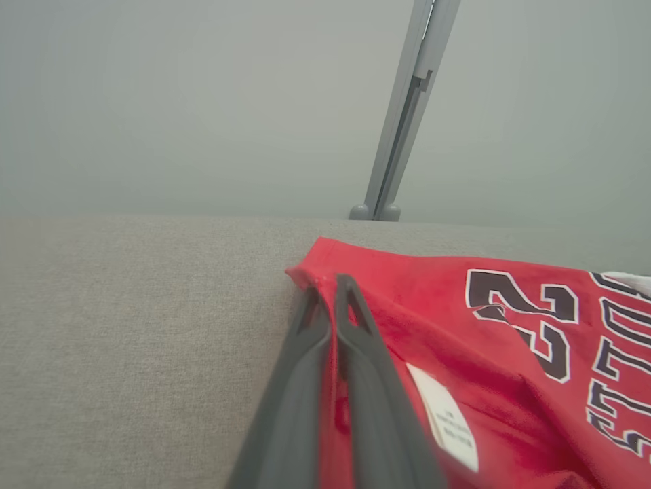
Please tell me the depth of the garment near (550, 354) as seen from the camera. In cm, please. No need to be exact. 21 centimetres
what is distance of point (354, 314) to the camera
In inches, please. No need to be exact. 3 inches
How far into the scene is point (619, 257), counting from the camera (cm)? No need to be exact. 42 centimetres
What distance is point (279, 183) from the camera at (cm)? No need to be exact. 63 centimetres
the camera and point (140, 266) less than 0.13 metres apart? no
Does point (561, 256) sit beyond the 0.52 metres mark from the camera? no
